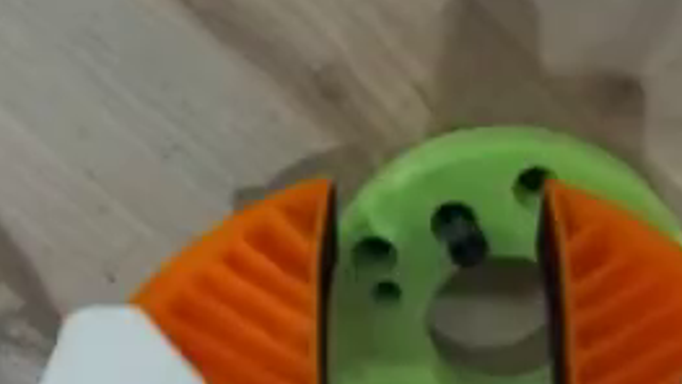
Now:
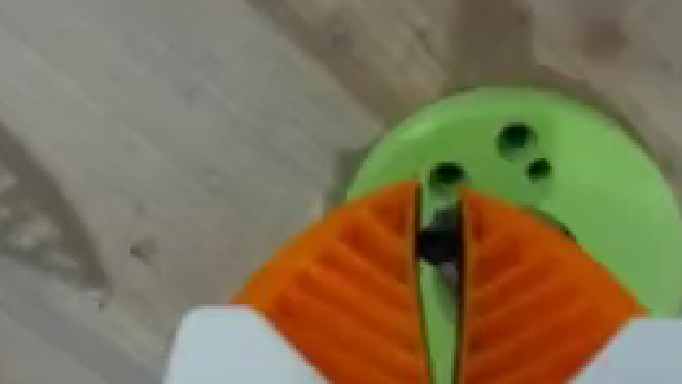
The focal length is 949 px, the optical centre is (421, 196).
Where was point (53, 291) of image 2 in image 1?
[14, 367]
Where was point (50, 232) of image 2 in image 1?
[12, 300]
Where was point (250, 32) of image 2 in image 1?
[233, 85]
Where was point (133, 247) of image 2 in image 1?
hidden
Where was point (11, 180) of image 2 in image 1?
out of view
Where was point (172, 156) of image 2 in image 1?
[147, 220]
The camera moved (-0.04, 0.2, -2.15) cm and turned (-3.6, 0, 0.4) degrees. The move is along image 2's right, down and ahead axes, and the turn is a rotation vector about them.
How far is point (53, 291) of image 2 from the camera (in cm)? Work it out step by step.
Match in image 1: (14, 367)
Lens distortion: small
Corrected for the turn = (14, 367) rotated by (3.6, 0, -0.4) degrees = (19, 309)
Disparity in x = 19 − 53 = -34 px
Pixels from centre = 19 − 421 = -402 px
Depth = (focal length × move right − pixels from centre × move ahead) ÷ disparity = (949 × (-0.04) − (-402) × (-2.15)) ÷ (-34) = (-37.96 − 864.3) ÷ (-34) = -902.26 ÷ (-34) = 26.5 cm
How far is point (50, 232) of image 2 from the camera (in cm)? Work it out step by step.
Match in image 1: (12, 300)
Lens distortion: small
Corrected for the turn = (12, 300) rotated by (3.6, 0, -0.4) degrees = (15, 243)
Disparity in x = 15 − 50 = -35 px
Pixels from centre = 15 − 421 = -406 px
Depth = (focal length × move right − pixels from centre × move ahead) ÷ disparity = (949 × (-0.04) − (-406) × (-2.15)) ÷ (-35) = (-37.96 − 872.9) ÷ (-35) = -910.86 ÷ (-35) = 26.0 cm
